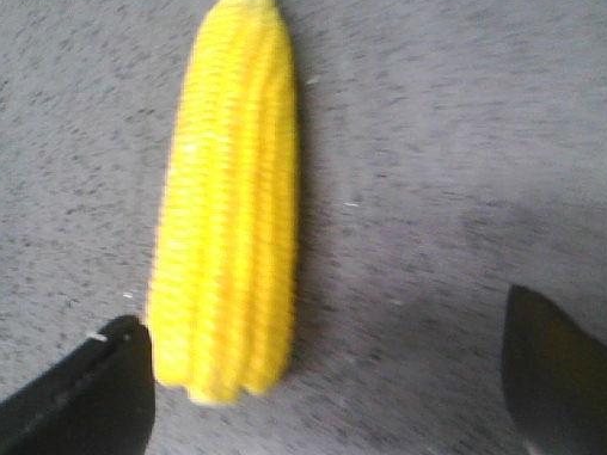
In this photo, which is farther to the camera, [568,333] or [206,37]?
[206,37]

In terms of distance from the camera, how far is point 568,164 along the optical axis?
0.243 metres

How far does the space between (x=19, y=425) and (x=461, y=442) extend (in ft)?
0.583

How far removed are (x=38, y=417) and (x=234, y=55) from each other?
17.7cm

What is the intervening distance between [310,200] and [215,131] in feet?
0.184

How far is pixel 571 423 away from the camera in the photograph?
0.092m

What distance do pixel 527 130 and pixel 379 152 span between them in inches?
2.51

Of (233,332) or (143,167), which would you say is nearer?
(233,332)

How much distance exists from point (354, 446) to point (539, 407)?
13.4cm

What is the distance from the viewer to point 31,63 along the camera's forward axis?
297 millimetres

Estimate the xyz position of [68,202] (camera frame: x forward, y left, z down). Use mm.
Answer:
(271, 106, -12)

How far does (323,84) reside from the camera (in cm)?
27.0

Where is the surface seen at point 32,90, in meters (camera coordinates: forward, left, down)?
(0.292, 0.133, -0.068)

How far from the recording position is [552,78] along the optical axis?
25.4 cm

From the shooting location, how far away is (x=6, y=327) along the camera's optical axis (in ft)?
0.848

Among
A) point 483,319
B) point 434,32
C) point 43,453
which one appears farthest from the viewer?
point 434,32

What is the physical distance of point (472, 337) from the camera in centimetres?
22.9

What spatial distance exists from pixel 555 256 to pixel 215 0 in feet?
0.656

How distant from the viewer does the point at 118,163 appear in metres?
0.273

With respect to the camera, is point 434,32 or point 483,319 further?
point 434,32

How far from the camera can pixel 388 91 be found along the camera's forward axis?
0.264m

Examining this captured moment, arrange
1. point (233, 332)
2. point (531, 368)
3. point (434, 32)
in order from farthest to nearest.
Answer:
1. point (434, 32)
2. point (233, 332)
3. point (531, 368)

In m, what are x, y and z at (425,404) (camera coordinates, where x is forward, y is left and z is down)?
(0.225, -0.046, 0.066)
